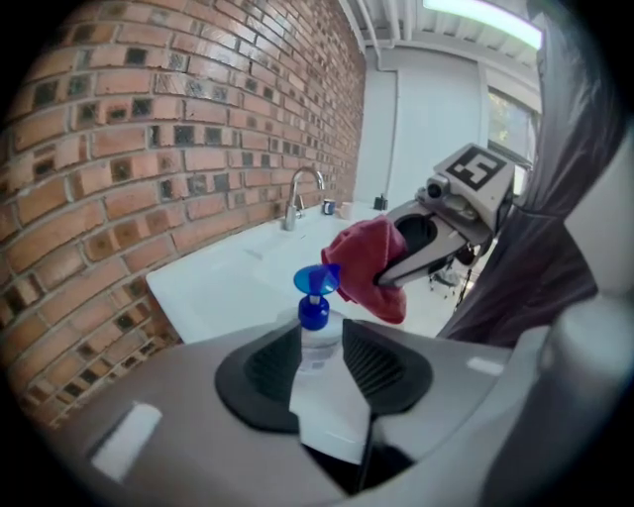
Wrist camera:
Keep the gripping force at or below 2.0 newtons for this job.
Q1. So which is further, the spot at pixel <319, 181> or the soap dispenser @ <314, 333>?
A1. The spot at pixel <319, 181>.

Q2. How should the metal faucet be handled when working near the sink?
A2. Move the arms around it slowly and avoid knocking or pulling on its curved spout.

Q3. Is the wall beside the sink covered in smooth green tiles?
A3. No, the wall beside the sink is made of reddish-brown and dark bricks.

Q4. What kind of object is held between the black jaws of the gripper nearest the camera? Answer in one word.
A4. Bottle

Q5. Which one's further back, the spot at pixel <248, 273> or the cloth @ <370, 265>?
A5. The spot at pixel <248, 273>.

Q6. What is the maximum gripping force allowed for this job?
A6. 2.0 newtons

